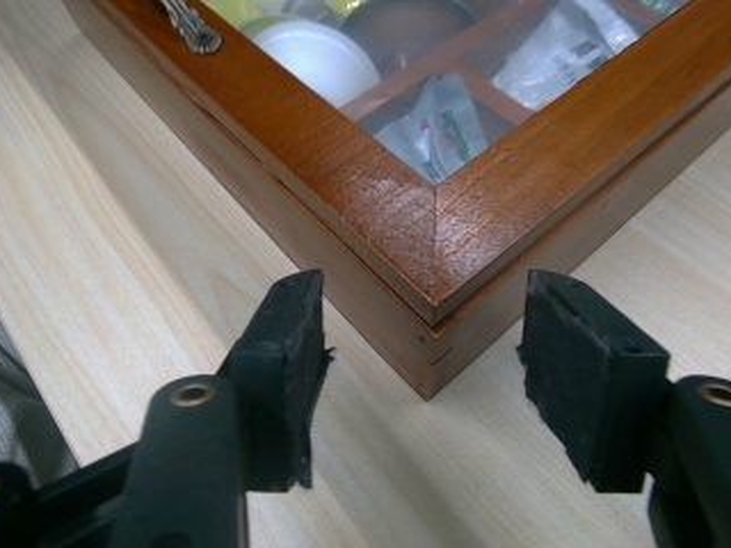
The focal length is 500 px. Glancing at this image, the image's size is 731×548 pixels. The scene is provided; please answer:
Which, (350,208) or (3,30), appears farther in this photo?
(3,30)

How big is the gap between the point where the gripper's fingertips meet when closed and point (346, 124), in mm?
50

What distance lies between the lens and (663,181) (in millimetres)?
174

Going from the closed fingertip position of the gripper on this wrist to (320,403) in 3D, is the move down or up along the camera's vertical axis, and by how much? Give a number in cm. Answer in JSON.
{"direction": "down", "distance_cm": 3.1}

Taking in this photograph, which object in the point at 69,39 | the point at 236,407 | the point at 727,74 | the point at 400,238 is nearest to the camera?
the point at 236,407

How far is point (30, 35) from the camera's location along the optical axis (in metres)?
0.258

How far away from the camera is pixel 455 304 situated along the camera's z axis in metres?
0.105

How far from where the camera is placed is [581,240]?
0.458 feet

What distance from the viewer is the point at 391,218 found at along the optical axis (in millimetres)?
108

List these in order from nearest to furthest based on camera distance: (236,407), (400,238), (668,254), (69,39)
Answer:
(236,407) → (400,238) → (668,254) → (69,39)

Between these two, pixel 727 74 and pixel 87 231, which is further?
pixel 87 231

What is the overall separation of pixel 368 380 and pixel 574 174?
0.086m

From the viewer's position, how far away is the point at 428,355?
11.9cm

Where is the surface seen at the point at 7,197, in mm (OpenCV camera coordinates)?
(-145, -31, 204)

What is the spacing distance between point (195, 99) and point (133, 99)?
0.106 metres

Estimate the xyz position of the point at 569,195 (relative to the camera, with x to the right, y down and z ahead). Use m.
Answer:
(0.046, -0.018, 0.109)

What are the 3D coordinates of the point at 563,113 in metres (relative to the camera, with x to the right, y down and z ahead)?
(0.049, -0.040, 0.121)

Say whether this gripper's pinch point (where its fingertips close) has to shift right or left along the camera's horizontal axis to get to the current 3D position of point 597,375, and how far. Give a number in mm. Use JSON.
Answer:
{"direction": "right", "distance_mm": 22}

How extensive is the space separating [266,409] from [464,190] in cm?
6.6

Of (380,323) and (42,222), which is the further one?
(42,222)

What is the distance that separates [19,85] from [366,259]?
0.736 feet

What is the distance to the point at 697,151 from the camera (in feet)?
0.601

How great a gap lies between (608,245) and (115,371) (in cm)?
17.5

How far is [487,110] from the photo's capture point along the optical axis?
0.456ft

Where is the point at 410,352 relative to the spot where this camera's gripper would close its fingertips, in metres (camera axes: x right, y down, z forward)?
(0.000, 0.012, 0.019)

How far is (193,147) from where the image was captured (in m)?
0.200
